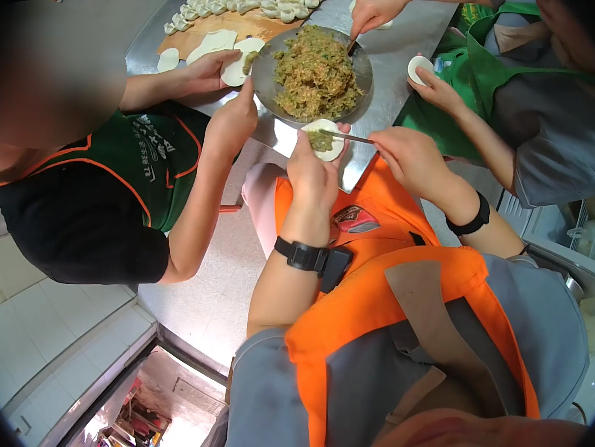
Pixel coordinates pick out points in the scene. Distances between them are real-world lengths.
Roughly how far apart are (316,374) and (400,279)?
12.6 cm

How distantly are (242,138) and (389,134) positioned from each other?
21.7cm

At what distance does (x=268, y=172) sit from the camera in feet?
1.800

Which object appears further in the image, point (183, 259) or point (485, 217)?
point (183, 259)

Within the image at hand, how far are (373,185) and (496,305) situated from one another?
1.303 ft

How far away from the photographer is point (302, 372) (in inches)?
7.02

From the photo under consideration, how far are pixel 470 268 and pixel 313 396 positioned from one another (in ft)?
0.661

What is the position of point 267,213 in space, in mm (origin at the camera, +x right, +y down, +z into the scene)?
(-71, -25, 542)

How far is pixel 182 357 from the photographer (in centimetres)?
133.4

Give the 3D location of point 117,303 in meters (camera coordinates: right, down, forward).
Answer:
(-1.219, 0.521, 1.113)

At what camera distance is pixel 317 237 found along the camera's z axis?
1.048 ft

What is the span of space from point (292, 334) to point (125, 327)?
4.866ft

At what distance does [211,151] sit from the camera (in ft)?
1.044

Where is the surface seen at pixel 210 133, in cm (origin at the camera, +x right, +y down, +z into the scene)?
(-13.3, -13.8, 31.5)

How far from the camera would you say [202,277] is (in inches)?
46.28

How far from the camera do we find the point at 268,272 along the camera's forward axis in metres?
0.328

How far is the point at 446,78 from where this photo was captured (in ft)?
1.277

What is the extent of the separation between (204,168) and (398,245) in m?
0.351

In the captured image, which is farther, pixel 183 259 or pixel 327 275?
pixel 183 259

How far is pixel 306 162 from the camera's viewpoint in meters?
0.307
